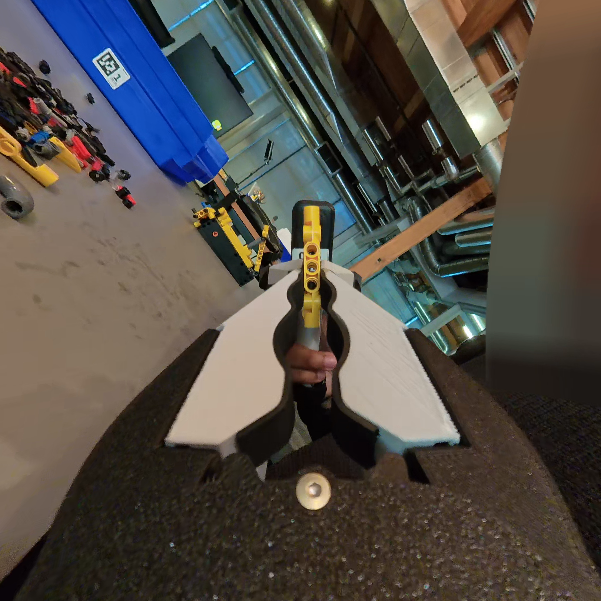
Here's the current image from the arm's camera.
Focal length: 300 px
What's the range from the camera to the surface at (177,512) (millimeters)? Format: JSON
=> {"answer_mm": 50}
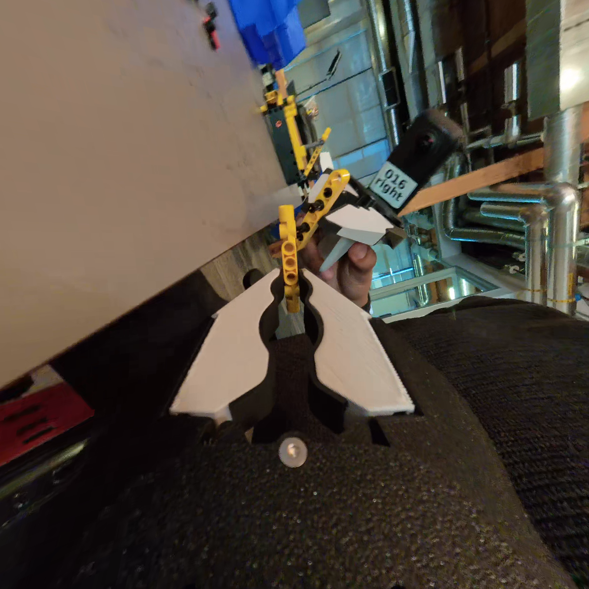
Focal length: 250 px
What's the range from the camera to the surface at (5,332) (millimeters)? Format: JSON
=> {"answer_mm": 35}
